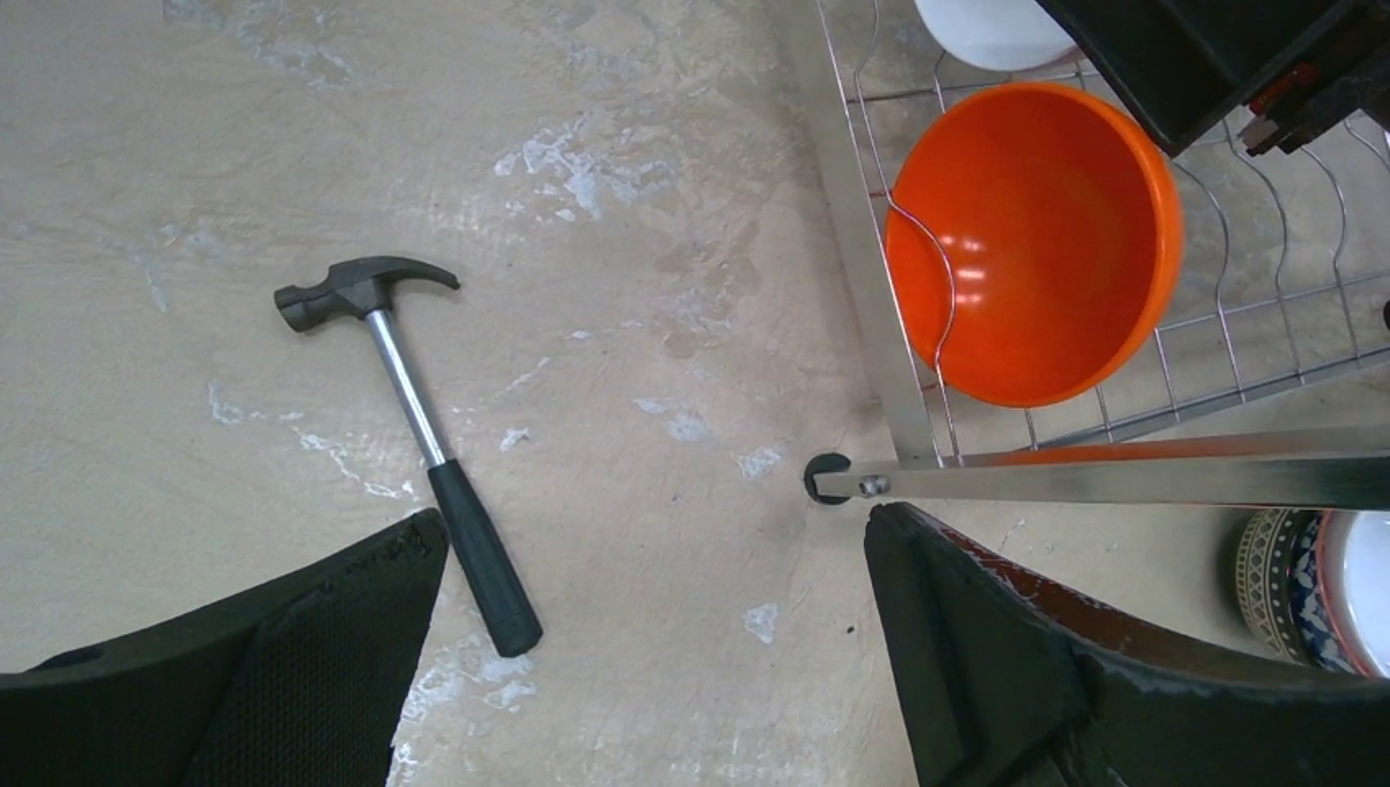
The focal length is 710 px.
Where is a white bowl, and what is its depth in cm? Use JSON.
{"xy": [1000, 33], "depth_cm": 26.7}
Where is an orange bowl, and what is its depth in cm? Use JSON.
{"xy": [1035, 181], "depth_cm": 25.5}
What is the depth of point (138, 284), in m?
0.264
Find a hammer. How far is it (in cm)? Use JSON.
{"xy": [354, 291], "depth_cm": 26.7}
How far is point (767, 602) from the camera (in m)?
0.310
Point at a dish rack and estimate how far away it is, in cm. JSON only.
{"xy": [1276, 318], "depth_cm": 39.4}
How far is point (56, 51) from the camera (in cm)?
26.4
